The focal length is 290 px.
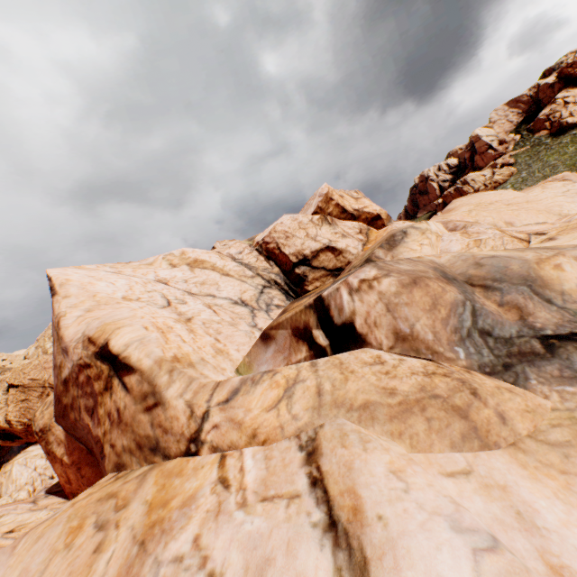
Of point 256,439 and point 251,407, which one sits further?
point 251,407

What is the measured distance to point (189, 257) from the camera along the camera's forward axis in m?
18.8

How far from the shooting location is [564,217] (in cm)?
1603

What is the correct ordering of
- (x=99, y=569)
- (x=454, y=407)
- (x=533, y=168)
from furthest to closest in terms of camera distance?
(x=533, y=168)
(x=454, y=407)
(x=99, y=569)

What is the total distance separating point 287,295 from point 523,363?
48.5ft

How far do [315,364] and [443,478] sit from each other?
11.8 ft

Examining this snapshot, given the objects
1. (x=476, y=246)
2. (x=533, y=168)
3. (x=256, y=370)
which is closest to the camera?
(x=256, y=370)

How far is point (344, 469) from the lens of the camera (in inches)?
191

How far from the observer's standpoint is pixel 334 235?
21.2m

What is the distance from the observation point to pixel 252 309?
56.3 feet

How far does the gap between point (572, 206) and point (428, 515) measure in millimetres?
27160

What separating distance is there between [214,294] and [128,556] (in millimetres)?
12929

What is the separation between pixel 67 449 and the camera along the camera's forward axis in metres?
17.1

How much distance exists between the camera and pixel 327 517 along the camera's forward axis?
162 inches

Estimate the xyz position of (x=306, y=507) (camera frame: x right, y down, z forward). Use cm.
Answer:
(27, 334, 441)

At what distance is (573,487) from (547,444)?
0.81 metres

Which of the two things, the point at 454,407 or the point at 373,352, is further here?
the point at 373,352

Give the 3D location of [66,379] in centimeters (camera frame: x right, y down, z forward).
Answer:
(-736, 300, 955)

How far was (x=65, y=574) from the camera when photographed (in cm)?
491

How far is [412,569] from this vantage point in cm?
327

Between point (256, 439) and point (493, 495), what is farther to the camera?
point (256, 439)

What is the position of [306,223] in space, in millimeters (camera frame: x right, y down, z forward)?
(1390, -4917, 21703)

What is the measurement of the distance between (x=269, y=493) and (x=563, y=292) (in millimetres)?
9358
